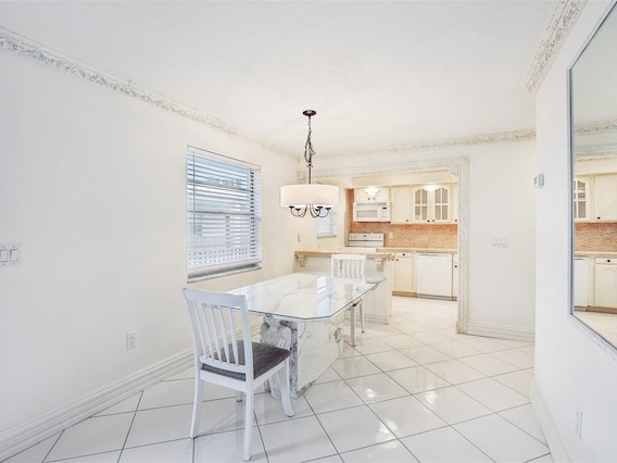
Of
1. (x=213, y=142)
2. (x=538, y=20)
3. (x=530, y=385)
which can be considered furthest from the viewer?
(x=213, y=142)

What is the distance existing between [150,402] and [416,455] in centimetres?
179

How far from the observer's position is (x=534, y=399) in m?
2.24

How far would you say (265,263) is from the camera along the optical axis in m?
3.94

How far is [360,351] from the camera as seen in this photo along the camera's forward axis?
10.8 ft

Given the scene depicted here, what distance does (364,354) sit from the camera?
3194 mm

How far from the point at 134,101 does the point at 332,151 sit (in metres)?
2.53

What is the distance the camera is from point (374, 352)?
10.7 ft

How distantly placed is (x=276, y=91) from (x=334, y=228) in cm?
400

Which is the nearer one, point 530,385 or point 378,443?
point 378,443

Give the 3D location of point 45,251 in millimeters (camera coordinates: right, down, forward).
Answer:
(-1550, 117, 1903)

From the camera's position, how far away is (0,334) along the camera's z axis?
67.8 inches

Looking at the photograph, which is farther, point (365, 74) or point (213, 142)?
point (213, 142)

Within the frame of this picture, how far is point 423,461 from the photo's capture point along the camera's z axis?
1.75m

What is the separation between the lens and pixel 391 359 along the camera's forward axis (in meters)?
3.09

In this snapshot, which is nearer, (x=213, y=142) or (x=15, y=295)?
(x=15, y=295)

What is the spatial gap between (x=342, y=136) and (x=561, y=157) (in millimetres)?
2260

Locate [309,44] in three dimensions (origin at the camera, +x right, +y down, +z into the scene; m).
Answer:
(0.00, -1.06, 1.86)

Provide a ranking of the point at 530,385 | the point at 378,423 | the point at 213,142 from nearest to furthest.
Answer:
1. the point at 378,423
2. the point at 530,385
3. the point at 213,142

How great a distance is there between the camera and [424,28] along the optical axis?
1.74 m

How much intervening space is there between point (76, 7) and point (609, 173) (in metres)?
2.44

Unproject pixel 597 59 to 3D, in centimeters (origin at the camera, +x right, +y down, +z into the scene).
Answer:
(114, -68, 131)

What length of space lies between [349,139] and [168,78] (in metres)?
2.09
